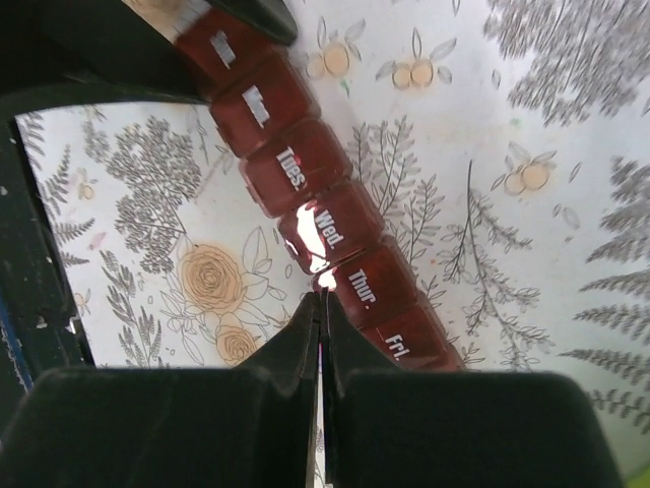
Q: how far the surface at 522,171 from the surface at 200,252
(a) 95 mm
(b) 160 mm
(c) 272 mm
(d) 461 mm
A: (b) 160 mm
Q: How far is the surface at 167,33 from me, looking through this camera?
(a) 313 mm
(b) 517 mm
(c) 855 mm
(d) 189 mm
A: (d) 189 mm
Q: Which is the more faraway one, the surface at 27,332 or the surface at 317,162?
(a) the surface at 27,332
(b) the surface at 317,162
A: (a) the surface at 27,332
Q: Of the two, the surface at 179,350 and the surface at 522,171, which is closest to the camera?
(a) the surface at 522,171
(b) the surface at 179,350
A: (a) the surface at 522,171
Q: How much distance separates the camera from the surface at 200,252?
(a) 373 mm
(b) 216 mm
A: (b) 216 mm
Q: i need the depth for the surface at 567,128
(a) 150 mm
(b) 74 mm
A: (a) 150 mm
